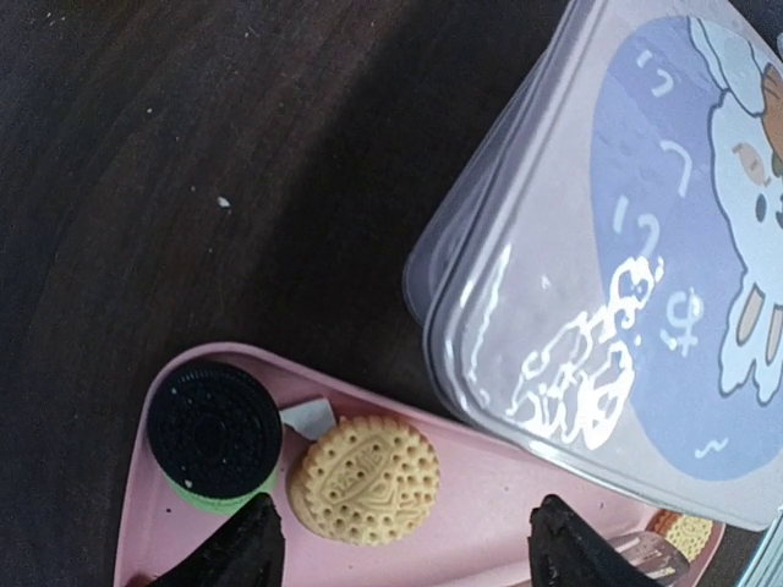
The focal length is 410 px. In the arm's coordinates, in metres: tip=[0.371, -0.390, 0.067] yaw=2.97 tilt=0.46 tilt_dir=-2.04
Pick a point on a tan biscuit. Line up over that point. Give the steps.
Tan biscuit: pixel (365, 481)
Spot straight below the gripper: (390, 466)
Gap right in the picture ≈ -0.009 m
Gap up in the picture ≈ -0.006 m
Picture right, in the arm's axes = (cos(yaw), sin(yaw)) = (cos(2.97), sin(2.97)) = (-0.985, 0.171)
Picture up, in the arm's axes = (-sin(yaw), cos(yaw)) = (-0.171, -0.985)
Move = gap right × picture right + gap up × picture up = -0.009 × (-0.985, 0.171) + (-0.006) × (-0.171, -0.985) = (0.010, 0.004) m
Goal = tip + move = (0.371, -0.390) + (0.010, 0.004) = (0.381, -0.386) m
Distance to move = √(0.010² + 0.004²) = 0.011 m
Lined up to begin with (within 0.02 m)? 0.011 < 0.02, so yes
